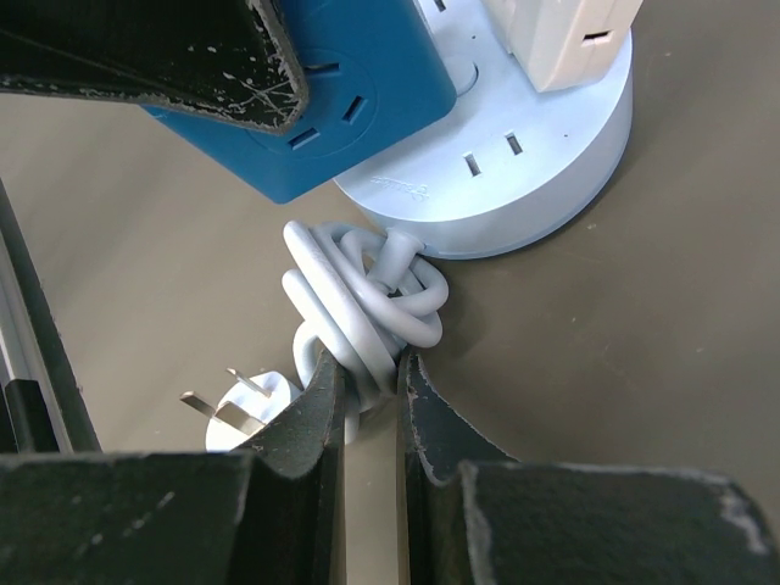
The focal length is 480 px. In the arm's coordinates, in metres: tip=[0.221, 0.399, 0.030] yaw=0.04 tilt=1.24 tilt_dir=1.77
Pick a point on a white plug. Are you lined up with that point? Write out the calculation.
White plug: at (564, 42)
Spot straight below the gripper: (378, 361)
Error right in the picture ~ 0.068 m
Error up in the picture ~ 0.061 m
Picture right, in the arm's axes = (cos(yaw), sin(yaw)) = (cos(0.04), sin(0.04)) = (0.999, 0.040)
Picture up, in the arm's axes = (-sin(yaw), cos(yaw)) = (-0.040, 0.999)
Move = error right * picture right + error up * picture up = 0.068 * (0.999, 0.040) + 0.061 * (-0.040, 0.999) = (0.065, 0.064) m
New position = tip + move = (0.221, 0.399) + (0.065, 0.064) = (0.286, 0.463) m
Distance to move = sqrt(0.065**2 + 0.064**2) = 0.091 m
Lined up (within 0.02 m)? 0.091 >= 0.02, so no
